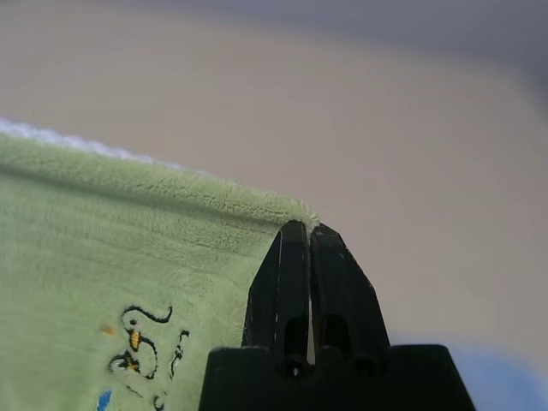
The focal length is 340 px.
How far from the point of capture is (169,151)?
367mm

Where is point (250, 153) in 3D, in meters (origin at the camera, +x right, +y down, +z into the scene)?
(-0.023, -0.059, 0.383)

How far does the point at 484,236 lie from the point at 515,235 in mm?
36

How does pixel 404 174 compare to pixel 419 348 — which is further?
pixel 404 174

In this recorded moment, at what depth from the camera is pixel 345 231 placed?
315 millimetres

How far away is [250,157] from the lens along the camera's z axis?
37.8 cm

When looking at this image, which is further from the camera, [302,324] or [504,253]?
[504,253]

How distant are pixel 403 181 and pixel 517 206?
12.8cm

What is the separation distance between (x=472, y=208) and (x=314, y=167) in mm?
175

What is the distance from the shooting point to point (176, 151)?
0.371 metres

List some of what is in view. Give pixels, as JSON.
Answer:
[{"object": "green cloth", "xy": [129, 248]}]

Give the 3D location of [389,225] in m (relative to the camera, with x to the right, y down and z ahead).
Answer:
(0.115, 0.019, 0.327)

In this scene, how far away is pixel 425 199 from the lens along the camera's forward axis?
364 millimetres

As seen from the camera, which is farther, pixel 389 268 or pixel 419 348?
pixel 389 268

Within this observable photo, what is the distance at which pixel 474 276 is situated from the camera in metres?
0.295

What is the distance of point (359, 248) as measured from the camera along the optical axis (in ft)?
0.990

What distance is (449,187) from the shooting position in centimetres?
38.4
